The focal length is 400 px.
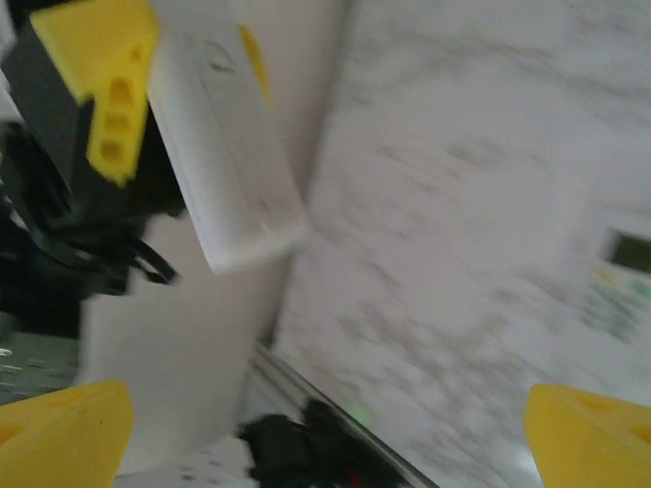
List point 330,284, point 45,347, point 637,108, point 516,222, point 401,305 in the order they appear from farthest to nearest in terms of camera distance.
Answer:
point 330,284 > point 401,305 > point 516,222 > point 637,108 > point 45,347

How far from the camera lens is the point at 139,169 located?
181 mm

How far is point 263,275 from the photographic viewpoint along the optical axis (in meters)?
0.77

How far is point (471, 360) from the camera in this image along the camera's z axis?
1.366 feet

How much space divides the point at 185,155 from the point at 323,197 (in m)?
0.56

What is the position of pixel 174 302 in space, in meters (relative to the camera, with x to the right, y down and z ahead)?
(-0.258, 0.094, 0.684)

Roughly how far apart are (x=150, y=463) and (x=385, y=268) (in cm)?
56.0

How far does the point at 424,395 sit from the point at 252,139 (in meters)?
0.39

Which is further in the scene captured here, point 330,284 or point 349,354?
point 330,284

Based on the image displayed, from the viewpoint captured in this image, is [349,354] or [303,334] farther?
[303,334]

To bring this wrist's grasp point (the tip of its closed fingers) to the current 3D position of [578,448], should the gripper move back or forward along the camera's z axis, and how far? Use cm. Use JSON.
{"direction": "back", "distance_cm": 1.9}

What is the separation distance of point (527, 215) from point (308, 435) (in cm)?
36.5

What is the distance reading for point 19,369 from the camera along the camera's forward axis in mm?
230

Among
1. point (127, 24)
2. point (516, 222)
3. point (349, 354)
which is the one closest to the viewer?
point (127, 24)

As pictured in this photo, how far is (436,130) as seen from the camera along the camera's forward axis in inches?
20.24

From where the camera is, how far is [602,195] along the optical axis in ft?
1.13

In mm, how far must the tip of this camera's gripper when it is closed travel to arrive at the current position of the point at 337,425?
501

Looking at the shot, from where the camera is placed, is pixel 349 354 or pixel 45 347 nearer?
pixel 45 347

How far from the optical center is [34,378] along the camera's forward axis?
0.24m

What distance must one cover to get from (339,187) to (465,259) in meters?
0.28

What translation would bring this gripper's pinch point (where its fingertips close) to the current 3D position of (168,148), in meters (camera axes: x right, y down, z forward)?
(-0.057, -0.071, 0.049)

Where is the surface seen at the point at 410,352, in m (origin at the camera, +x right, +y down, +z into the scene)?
(0.103, 0.127, 0.484)

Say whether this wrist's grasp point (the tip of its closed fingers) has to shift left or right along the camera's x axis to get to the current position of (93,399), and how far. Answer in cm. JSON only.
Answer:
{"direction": "left", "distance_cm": 4.8}

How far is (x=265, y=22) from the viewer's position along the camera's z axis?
2.281ft

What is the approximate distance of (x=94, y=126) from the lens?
0.14 metres

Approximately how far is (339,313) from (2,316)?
1.438 feet

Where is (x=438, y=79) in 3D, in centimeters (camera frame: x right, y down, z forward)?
(15.0, -22.2, 52.7)
